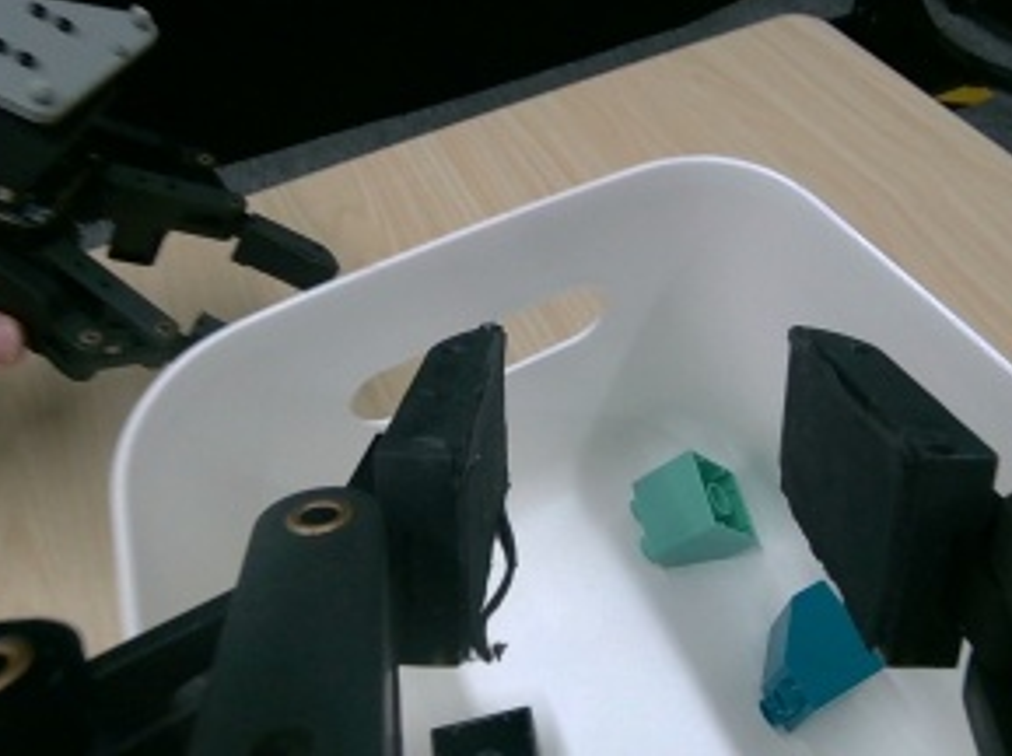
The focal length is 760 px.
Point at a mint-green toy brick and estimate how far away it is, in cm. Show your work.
Location: (691, 516)
Edge pixels: (676, 459), (703, 557)
Size in pixels = √((703 − 676)² + (557 − 459)²) = 102 px
Physical size ≈ 3.7 cm
Distance from the camera = focal length × physical size ÷ size in pixels = 760 × 3.7 ÷ 102 = 27.6 cm
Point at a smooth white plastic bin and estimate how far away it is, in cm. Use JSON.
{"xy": [719, 257], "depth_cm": 23.6}
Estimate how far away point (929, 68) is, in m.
1.509
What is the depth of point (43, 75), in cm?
20.9
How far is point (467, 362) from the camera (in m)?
0.091
